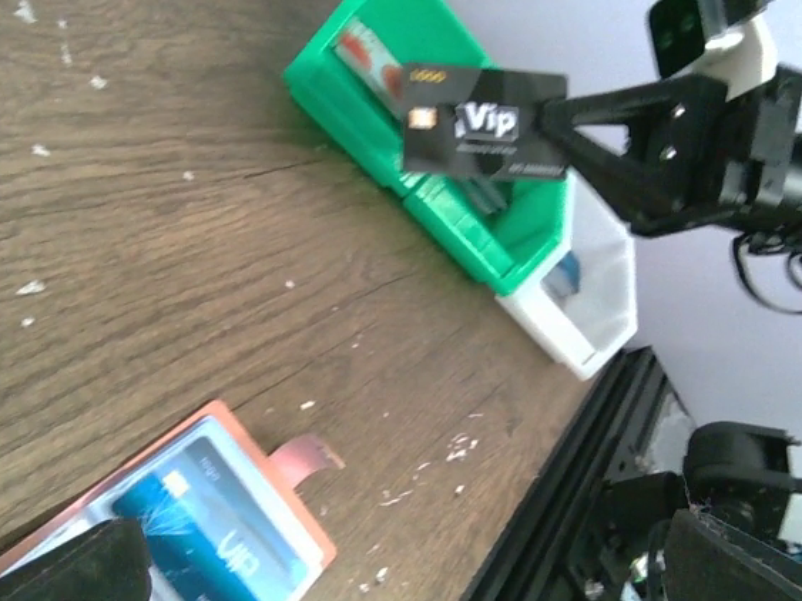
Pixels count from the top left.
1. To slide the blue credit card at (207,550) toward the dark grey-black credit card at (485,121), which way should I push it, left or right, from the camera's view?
right
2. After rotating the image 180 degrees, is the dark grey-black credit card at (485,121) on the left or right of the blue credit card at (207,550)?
left
